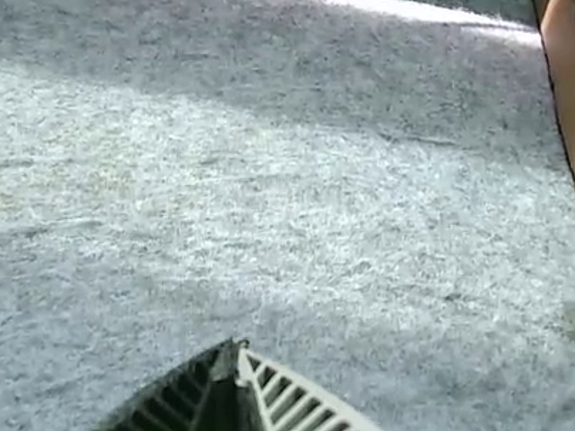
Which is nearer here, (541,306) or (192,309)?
(192,309)

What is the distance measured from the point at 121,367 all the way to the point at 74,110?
0.305 feet

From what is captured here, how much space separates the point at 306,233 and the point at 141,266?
0.171ft

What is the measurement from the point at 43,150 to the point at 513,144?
16.4 cm

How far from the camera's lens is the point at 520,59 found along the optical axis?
268 millimetres

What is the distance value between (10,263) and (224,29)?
0.122 m

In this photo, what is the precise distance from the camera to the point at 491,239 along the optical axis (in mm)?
213

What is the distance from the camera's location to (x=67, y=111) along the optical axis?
21.4 cm

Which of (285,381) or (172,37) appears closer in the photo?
(285,381)

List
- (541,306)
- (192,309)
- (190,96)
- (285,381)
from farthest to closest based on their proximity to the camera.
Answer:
(190,96) > (541,306) > (192,309) > (285,381)

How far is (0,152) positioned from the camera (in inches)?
7.90

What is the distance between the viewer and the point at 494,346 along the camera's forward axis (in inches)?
7.48

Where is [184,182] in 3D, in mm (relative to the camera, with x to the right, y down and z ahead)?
(-33, -10, 205)

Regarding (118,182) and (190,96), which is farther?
(190,96)

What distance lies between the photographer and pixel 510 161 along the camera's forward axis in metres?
0.235

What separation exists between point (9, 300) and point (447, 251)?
13.3 cm

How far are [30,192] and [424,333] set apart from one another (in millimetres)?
126

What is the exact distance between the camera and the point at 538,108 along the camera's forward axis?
25.4cm

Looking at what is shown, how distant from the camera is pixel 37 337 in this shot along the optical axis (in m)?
0.169

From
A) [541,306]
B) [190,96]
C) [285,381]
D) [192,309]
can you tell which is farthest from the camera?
[190,96]

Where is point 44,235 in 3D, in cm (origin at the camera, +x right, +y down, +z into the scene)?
(-7.1, 0.6, 18.7)

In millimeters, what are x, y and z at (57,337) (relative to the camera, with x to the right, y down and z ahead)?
(-62, 33, 170)

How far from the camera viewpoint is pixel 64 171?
0.658 ft
